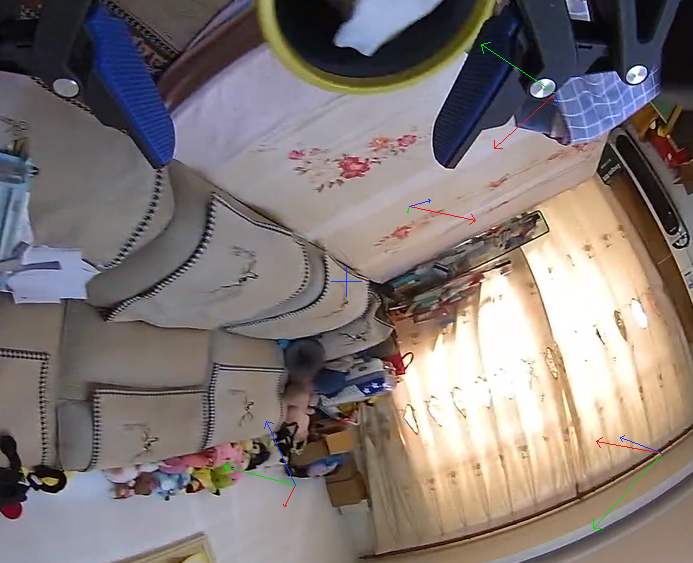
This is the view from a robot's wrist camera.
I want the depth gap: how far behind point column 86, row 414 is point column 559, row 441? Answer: 50.3 inches
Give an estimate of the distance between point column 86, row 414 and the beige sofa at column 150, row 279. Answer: 21.8 inches
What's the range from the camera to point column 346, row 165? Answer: 47.2 inches
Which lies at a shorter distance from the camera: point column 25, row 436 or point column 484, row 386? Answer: point column 25, row 436
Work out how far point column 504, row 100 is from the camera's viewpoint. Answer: 3.3 inches
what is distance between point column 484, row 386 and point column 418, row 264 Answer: 41.7 inches
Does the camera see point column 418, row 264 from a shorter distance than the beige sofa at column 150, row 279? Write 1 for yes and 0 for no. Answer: 0
